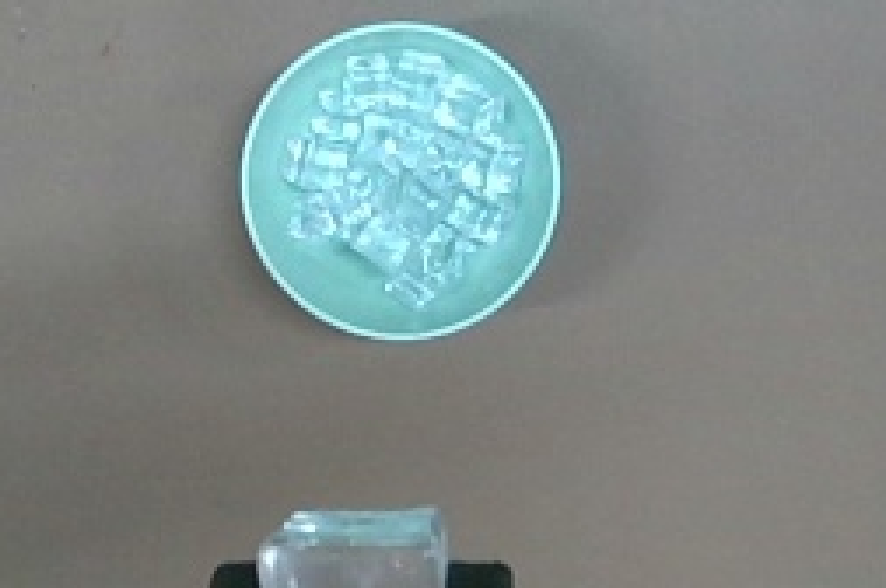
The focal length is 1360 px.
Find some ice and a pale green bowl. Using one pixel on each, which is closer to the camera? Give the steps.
Ice: at (351, 579), depth ≈ 15.6 cm
Pale green bowl: at (320, 271), depth ≈ 59.6 cm
Compare the depths: 15.6 < 59.6
Closer to the camera: ice
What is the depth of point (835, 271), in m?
0.621
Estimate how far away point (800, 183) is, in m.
0.618
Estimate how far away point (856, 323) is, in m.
0.623
